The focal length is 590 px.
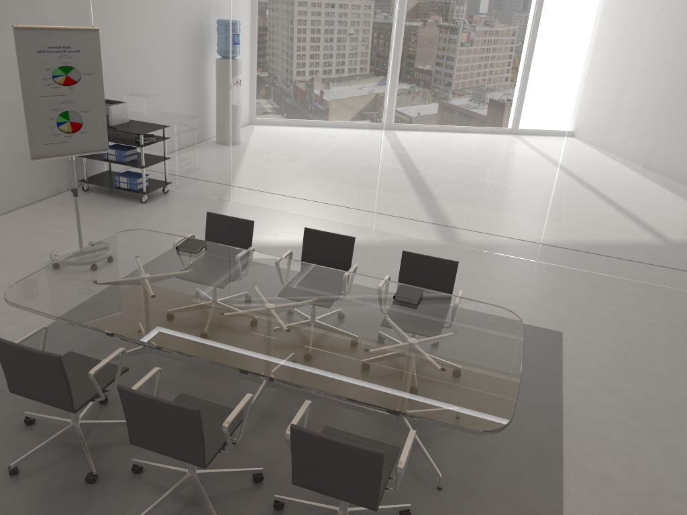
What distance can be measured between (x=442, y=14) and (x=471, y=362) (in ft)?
13.1

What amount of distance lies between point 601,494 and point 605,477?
16cm

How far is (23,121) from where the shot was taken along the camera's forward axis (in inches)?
257

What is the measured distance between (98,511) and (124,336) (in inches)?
35.2

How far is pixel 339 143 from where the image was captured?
22.1ft

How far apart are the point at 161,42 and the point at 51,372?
5.15 meters

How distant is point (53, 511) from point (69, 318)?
1.01 metres

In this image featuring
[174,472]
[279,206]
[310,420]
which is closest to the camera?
[174,472]

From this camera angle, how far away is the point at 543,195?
245 inches

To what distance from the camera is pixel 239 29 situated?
21.8 feet

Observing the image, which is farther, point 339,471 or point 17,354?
point 17,354

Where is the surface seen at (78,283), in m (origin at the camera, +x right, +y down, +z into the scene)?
(-1.66, 0.17, 3.72)

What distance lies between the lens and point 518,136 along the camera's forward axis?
610 centimetres

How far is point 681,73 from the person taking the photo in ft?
17.9

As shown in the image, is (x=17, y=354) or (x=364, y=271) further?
(x=364, y=271)

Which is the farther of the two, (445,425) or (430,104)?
(430,104)

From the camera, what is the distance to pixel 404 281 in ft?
14.6

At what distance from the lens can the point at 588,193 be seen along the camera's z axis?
6080mm

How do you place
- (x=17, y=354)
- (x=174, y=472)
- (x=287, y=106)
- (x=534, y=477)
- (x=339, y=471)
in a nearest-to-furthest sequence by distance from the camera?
(x=339, y=471), (x=17, y=354), (x=174, y=472), (x=534, y=477), (x=287, y=106)

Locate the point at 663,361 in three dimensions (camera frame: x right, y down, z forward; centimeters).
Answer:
(259, 84, 482)

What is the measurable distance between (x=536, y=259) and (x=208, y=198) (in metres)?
4.04

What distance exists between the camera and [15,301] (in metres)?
3.47

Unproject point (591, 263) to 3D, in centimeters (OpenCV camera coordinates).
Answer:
(264, 6, 633)
